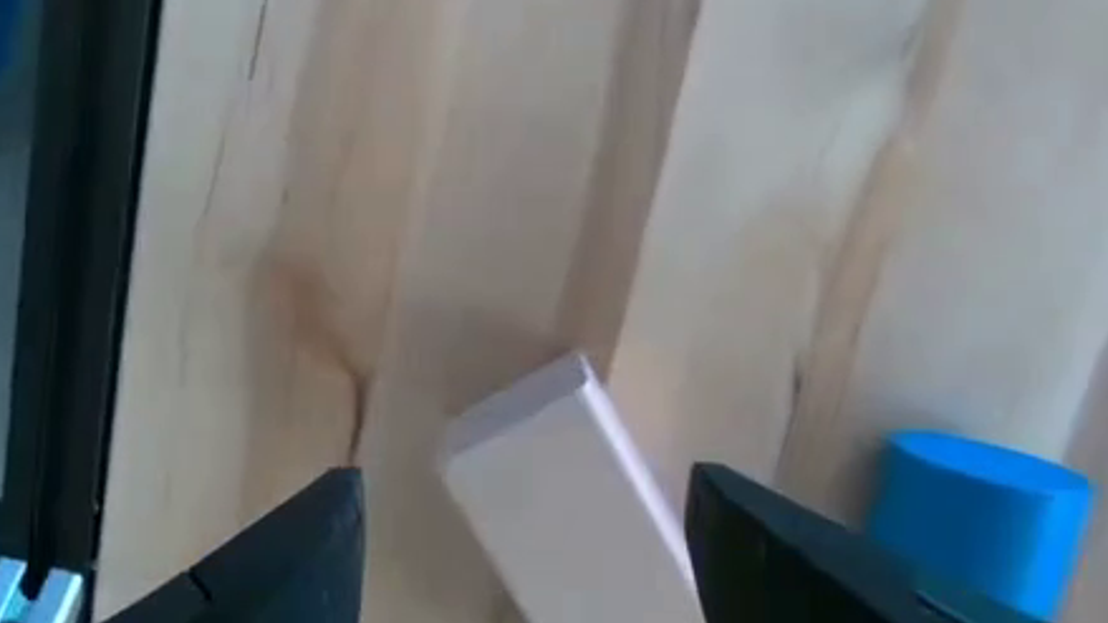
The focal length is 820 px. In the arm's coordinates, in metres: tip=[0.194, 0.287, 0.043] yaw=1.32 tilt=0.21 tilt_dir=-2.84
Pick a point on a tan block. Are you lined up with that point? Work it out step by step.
Tan block: at (574, 546)
Going straight down, the gripper lands at: (540, 440)
Offset right in the image ≈ 0.006 m
Offset up in the image ≈ -0.019 m
Image right, in the arm's axes = (cos(yaw), sin(yaw)) = (cos(1.32), sin(1.32)) = (0.248, 0.969)
Image up, in the arm's axes = (-sin(yaw), cos(yaw)) = (-0.969, 0.248)
Move = offset right × image right + offset up × image up = 0.006 × (0.248, 0.969) + (-0.019) × (-0.969, 0.248) = (0.020, 0.001) m
Target = tip + move = (0.194, 0.287) + (0.020, 0.001) = (0.214, 0.288) m
Distance to move = √(0.020² + 0.001²) = 0.02002 m
Lined up (within 0.02 m)? 0.02002 ≥ 0.02, so no
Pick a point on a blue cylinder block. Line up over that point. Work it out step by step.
Blue cylinder block: at (980, 523)
Going straight down, the gripper lands at: (540, 440)
Offset right in the image ≈ 0.072 m
Offset up in the image ≈ -0.012 m
Image right, in the arm's axes = (cos(yaw), sin(yaw)) = (cos(1.32), sin(1.32)) = (0.248, 0.969)
Image up, in the arm's axes = (-sin(yaw), cos(yaw)) = (-0.969, 0.248)
Move = offset right × image right + offset up × image up = 0.072 × (0.248, 0.969) + (-0.012) × (-0.969, 0.248) = (0.029, 0.067) m
Target = tip + move = (0.194, 0.287) + (0.029, 0.067) = (0.223, 0.354) m
Distance to move = √(0.029² + 0.067²) = 0.073 m
Lined up to begin with (within 0.02 m)? 0.073 ≥ 0.02, so no
